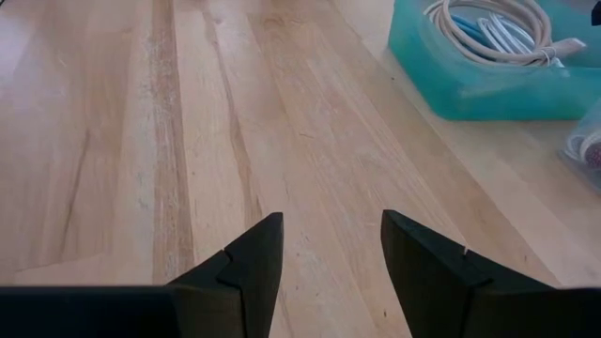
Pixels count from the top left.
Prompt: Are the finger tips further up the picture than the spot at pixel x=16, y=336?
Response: yes

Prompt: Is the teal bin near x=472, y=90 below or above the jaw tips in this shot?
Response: above

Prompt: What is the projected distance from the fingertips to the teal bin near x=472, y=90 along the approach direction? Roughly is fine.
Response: 21 centimeters

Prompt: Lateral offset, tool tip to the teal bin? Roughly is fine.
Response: right: 16 centimeters

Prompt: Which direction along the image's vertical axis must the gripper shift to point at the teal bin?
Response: up

